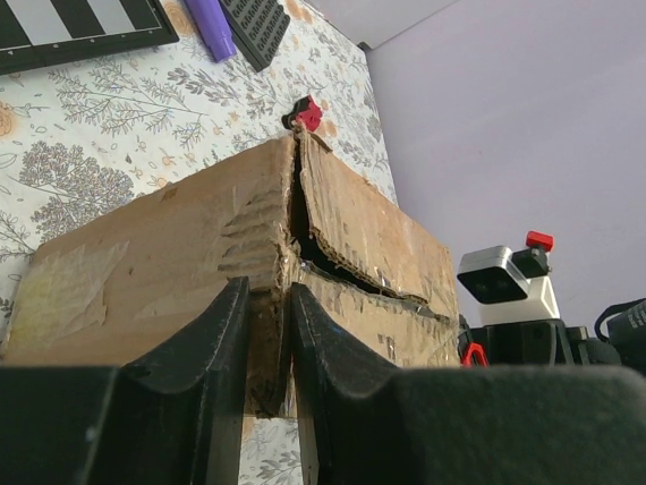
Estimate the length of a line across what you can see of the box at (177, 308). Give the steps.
Real span ~ 25.1 cm
Edges: (5, 361), (426, 232)
Apparent span = sqrt((426 - 5)**2 + (361 - 232)**2) = 440 px
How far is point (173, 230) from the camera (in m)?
0.186
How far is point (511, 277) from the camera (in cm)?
32.7
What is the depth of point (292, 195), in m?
0.161
